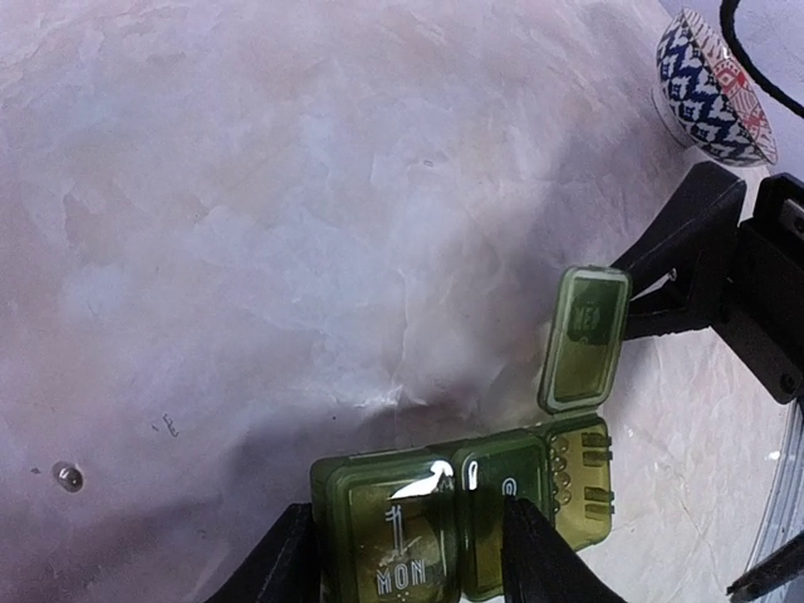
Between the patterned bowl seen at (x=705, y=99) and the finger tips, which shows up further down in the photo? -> the finger tips
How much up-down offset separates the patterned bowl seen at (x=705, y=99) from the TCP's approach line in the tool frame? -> 105 mm up
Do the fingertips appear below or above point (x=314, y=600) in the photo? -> above
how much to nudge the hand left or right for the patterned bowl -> 167 mm right
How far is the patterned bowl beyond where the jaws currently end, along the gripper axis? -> ~155 mm
